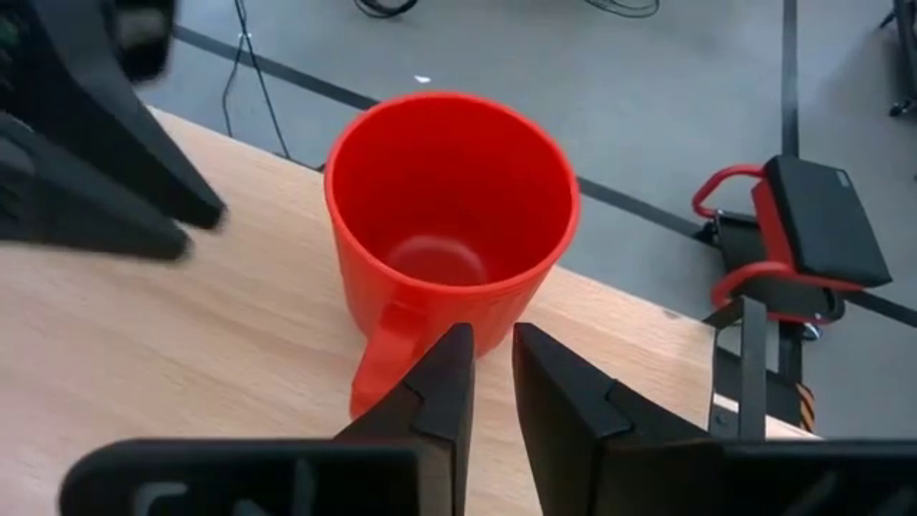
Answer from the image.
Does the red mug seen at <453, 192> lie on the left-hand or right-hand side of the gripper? left
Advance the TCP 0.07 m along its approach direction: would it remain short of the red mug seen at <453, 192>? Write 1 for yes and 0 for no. 1
